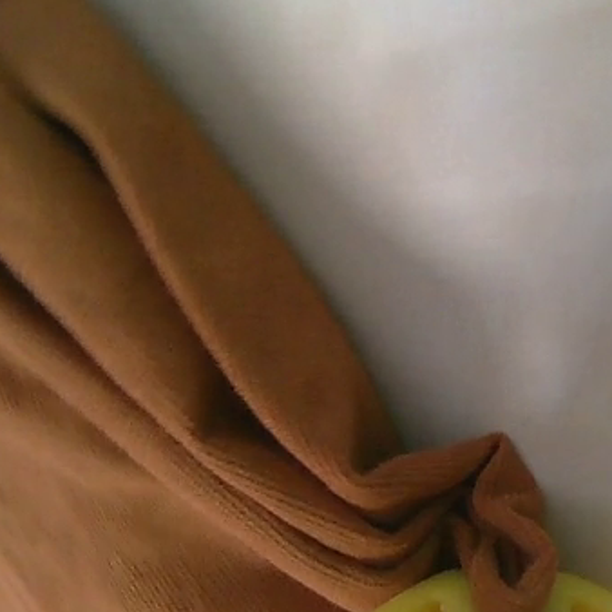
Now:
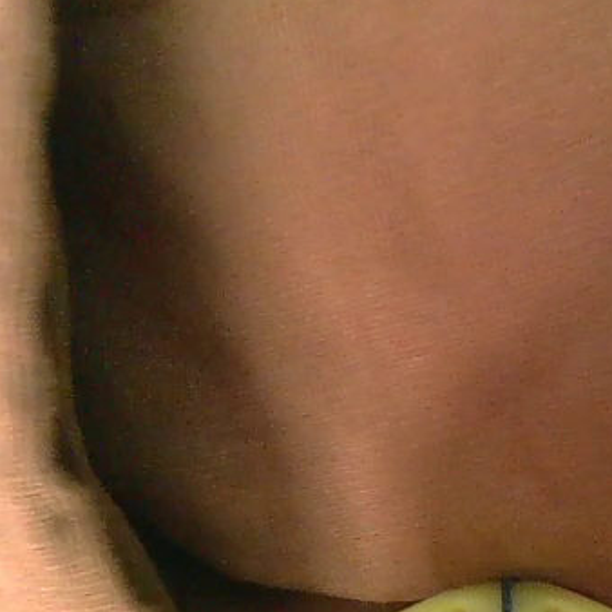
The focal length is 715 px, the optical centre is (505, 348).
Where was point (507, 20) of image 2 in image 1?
out of view
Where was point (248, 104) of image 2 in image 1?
out of view
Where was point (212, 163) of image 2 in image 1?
out of view
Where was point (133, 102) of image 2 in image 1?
out of view
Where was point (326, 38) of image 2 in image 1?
out of view
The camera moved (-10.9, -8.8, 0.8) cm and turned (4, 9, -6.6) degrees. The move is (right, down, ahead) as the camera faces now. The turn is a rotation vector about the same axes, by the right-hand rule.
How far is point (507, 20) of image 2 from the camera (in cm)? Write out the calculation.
Same point in image 1: out of view, so can't triangulate
Depth ≈ 7.5 cm
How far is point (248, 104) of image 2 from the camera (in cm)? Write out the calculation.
Same point in image 1: out of view, so can't triangulate
Depth ≈ 8.3 cm
